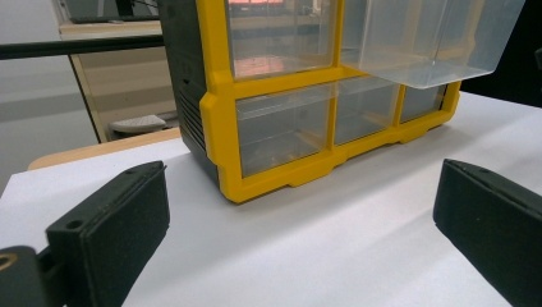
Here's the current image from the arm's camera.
Q1. How far does the point at (469, 237) lie from the point of view of this shot?
A1. 0.077 m

Q2. Okay, the point at (377, 35) versus the point at (22, 96): which one's closer to the camera?
A2. the point at (377, 35)

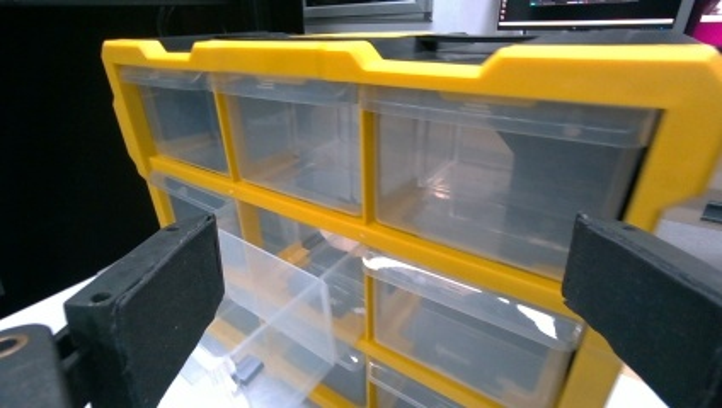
Q3. How far does the point at (508, 242) lie from the point of view of this shot?
A3. 0.178 m

Q4. Okay, the point at (498, 121) versus the point at (416, 322): which one's closer to the camera?
A4. the point at (498, 121)

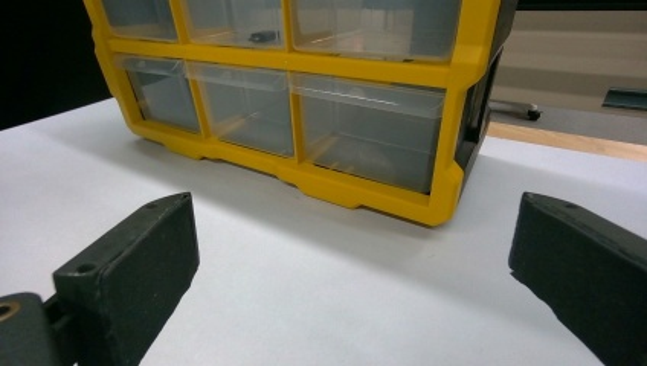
Q5. How far does the point at (446, 105) lie from the point of view of this shot?
A5. 0.199 m

Q6. Okay, the point at (542, 48) versus the point at (264, 162): which one's closer to the camera?
A6. the point at (264, 162)

